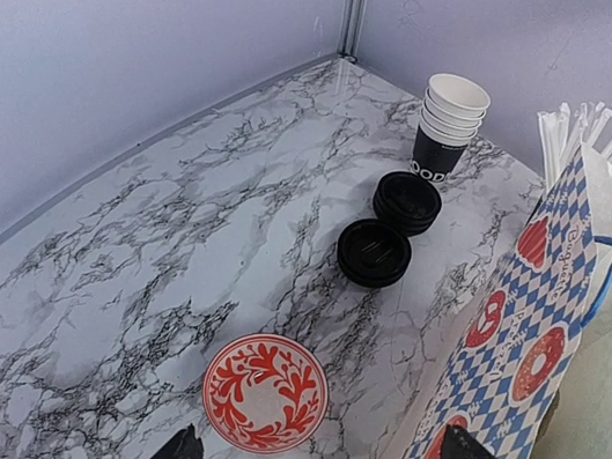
the spot at [321, 230]/the spot at [553, 293] farther from lens: spot at [321, 230]
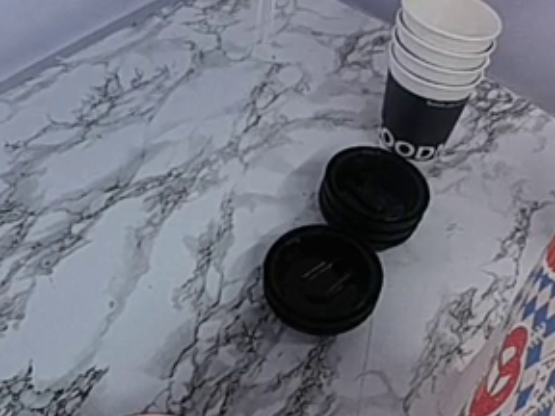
the spot at [162, 320]/the spot at [153, 68] farther from lens: spot at [153, 68]
